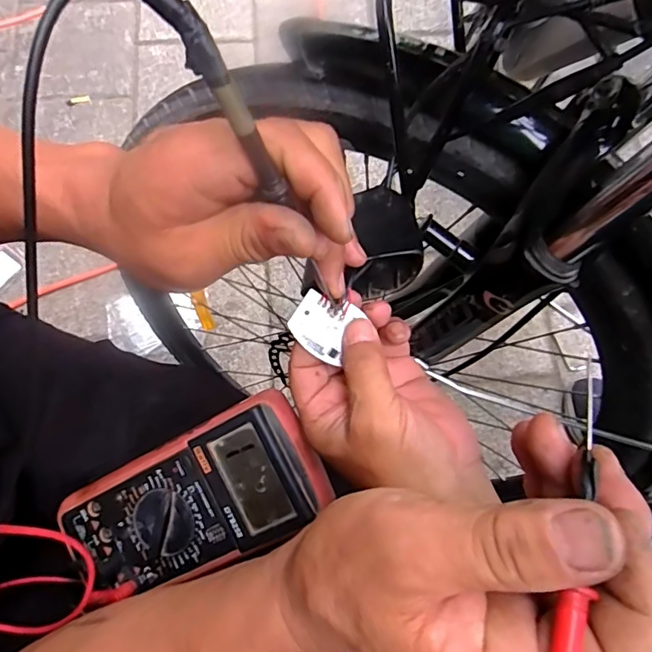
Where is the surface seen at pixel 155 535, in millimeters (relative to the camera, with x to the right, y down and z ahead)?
(-111, 137, 327)

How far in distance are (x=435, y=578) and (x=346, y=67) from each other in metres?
0.30

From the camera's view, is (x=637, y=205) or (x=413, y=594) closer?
(x=413, y=594)

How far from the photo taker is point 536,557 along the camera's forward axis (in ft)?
0.52

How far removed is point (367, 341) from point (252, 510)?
13.1 centimetres

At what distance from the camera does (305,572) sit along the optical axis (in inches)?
7.75

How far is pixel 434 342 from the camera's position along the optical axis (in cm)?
38.8

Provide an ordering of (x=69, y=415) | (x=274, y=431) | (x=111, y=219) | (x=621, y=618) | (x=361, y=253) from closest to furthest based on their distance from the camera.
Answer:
1. (x=621, y=618)
2. (x=111, y=219)
3. (x=361, y=253)
4. (x=274, y=431)
5. (x=69, y=415)

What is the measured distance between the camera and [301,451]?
1.007ft

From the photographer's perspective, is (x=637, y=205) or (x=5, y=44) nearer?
(x=637, y=205)

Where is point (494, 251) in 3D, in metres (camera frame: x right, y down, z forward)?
(0.111, -0.049, 0.329)

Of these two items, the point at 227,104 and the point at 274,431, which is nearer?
the point at 227,104

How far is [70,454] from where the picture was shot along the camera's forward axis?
0.36 metres

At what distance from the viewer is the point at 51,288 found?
89.2cm

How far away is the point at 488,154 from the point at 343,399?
0.595 ft

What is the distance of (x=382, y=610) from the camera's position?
17.5 cm

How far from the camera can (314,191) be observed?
213 mm

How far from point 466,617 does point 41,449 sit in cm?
30.9

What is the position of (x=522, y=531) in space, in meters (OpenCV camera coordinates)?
(0.064, 0.066, 0.162)

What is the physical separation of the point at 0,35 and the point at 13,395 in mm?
994

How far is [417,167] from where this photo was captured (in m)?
0.29

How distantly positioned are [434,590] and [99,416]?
28.1 cm

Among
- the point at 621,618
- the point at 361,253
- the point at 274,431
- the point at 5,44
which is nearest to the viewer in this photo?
the point at 621,618
